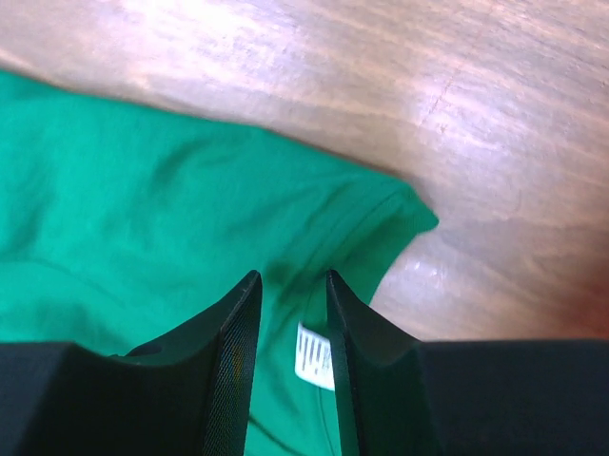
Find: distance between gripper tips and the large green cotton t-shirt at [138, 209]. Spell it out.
eight centimetres
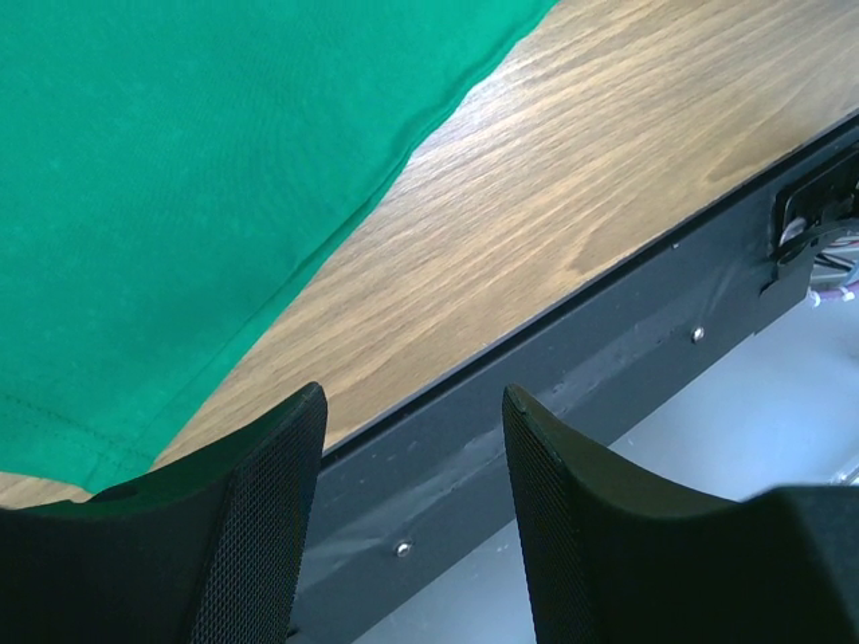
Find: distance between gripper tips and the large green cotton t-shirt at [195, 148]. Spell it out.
ten centimetres
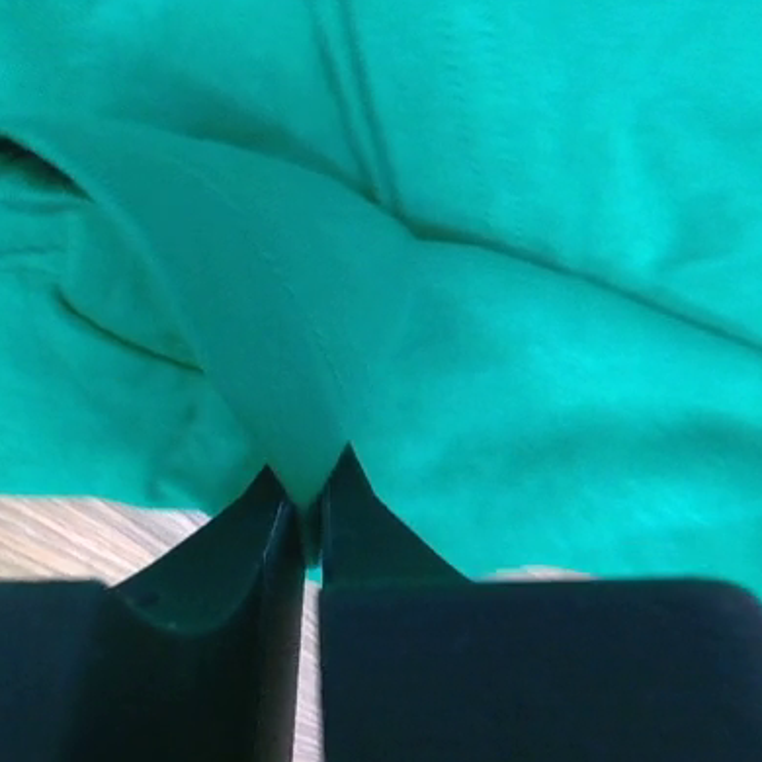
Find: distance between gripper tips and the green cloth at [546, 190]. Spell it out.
seven centimetres
